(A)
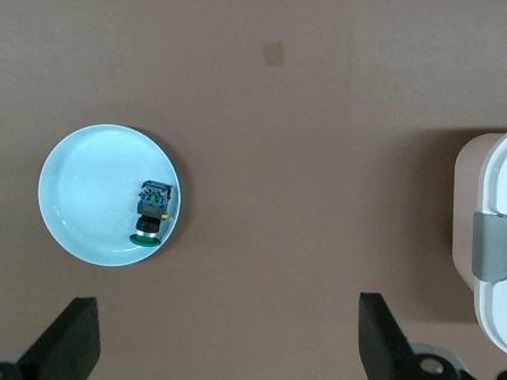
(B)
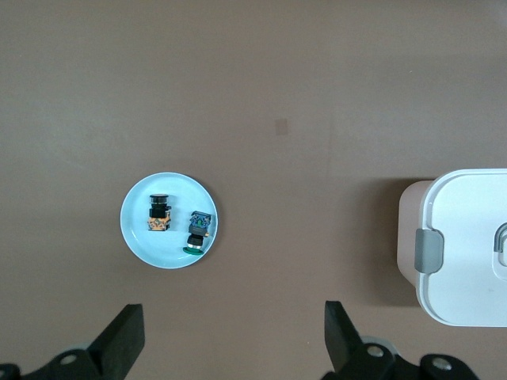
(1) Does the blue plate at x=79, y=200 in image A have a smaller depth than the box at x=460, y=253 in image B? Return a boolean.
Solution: false
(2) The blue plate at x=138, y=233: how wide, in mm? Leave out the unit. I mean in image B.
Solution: 185
